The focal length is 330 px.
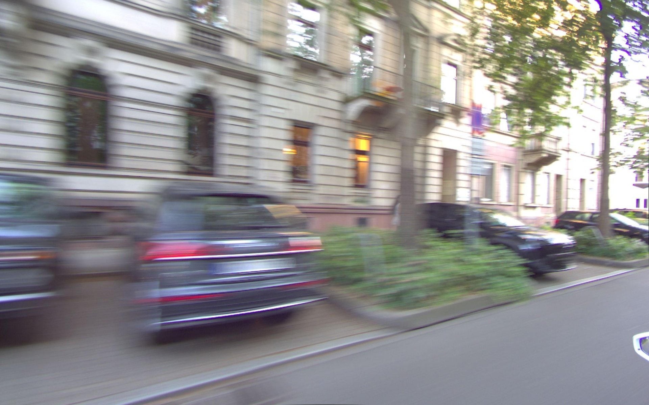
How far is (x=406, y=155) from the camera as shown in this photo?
5.29 meters

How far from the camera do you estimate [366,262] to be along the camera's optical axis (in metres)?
5.70

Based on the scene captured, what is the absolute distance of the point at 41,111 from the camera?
279 inches

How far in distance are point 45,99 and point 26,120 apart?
0.57 m

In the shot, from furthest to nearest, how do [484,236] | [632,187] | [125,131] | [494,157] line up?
[632,187] > [494,157] > [125,131] > [484,236]

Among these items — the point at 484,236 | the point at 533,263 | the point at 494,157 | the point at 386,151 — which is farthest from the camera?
the point at 494,157

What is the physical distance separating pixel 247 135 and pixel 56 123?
4.37m

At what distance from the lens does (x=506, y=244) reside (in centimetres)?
731

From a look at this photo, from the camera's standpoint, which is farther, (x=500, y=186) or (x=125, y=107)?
(x=500, y=186)

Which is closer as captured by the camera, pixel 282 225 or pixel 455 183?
pixel 282 225

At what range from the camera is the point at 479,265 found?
17.6ft

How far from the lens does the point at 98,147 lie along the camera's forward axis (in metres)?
12.4

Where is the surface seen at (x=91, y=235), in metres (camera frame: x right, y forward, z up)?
(-5.53, 7.83, -0.68)

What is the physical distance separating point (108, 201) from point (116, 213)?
0.31m

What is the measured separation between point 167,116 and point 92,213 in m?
2.85

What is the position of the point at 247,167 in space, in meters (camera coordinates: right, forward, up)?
(-2.30, 9.68, 1.03)

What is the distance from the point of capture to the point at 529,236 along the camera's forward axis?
22.5ft

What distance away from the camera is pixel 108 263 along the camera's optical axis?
250 inches

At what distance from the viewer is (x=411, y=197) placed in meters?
5.29

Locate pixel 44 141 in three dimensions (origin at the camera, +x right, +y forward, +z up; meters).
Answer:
(-6.05, 7.12, 1.30)

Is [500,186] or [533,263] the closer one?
[533,263]

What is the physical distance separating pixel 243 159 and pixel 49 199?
5572mm

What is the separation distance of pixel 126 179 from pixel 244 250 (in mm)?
6351
